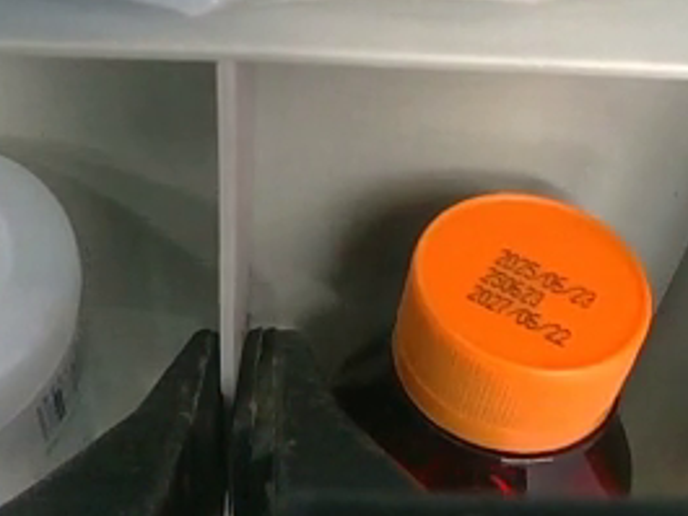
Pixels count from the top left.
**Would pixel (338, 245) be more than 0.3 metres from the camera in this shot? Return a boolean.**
False

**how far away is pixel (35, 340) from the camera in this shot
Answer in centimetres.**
10.4 centimetres

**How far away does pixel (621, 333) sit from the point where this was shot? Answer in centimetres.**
11.1 centimetres

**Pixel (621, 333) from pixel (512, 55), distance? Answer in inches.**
1.6 inches

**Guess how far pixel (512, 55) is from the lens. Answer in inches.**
3.3 inches

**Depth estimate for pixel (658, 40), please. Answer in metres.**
0.086 metres

